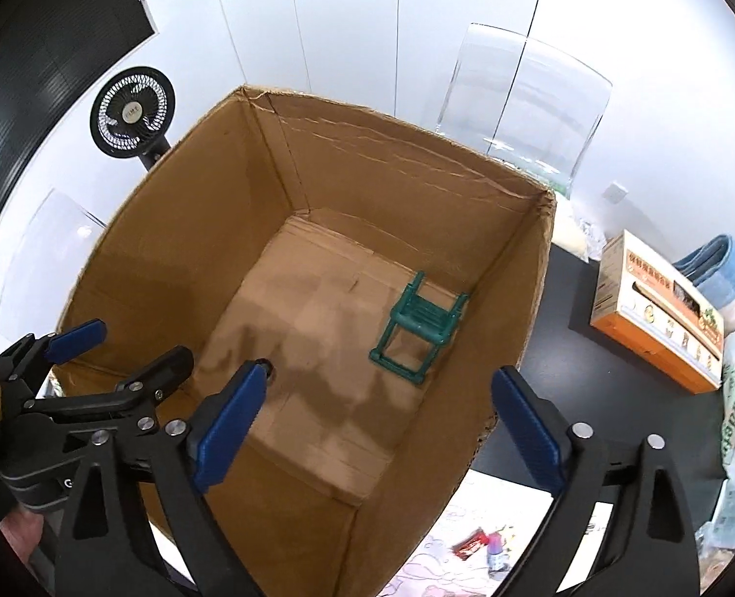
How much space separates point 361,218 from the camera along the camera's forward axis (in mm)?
337

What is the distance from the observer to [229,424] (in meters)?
0.083

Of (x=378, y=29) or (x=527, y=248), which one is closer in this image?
(x=527, y=248)

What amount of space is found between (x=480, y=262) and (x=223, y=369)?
319mm

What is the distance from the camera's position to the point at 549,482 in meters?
0.060

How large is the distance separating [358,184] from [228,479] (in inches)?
11.85

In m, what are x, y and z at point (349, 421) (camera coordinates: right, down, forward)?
(-0.020, 0.135, 0.312)

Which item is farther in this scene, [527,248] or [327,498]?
[327,498]

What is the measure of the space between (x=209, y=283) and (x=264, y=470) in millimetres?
215

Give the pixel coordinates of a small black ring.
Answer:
(267, 365)

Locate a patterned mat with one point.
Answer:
(478,550)

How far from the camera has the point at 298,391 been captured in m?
0.324

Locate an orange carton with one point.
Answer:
(653, 312)

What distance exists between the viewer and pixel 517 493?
0.922 ft

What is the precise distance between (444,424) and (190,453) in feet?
0.500

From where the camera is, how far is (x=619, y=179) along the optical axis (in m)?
0.792

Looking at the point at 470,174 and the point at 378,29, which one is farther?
the point at 378,29

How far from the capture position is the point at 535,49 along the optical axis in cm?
55.8

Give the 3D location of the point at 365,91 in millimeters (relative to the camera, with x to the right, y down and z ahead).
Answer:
(-16, -871, 1052)

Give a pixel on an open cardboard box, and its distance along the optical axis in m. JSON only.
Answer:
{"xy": [517, 287], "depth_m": 0.162}

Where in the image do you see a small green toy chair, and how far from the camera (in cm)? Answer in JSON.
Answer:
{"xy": [420, 331], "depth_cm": 28.7}

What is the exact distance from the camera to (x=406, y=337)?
0.337 meters
